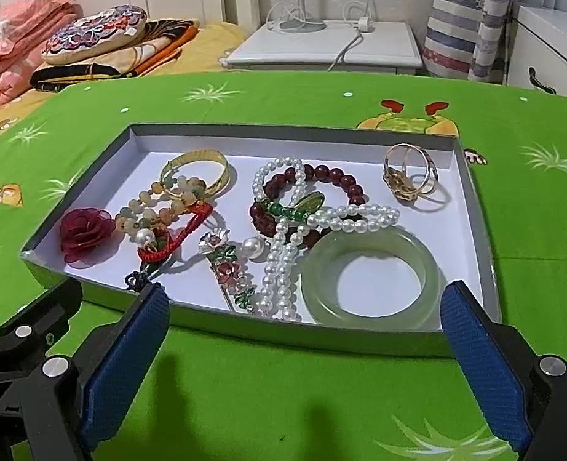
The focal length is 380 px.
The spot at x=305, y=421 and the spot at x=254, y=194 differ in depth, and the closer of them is the spot at x=305, y=421.
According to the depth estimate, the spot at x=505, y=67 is 27.5 inches from the camera.
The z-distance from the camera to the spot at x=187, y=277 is 9.3 inches.
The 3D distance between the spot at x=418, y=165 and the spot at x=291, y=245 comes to 5.3 inches.
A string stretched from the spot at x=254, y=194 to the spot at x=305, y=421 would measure 6.1 inches.
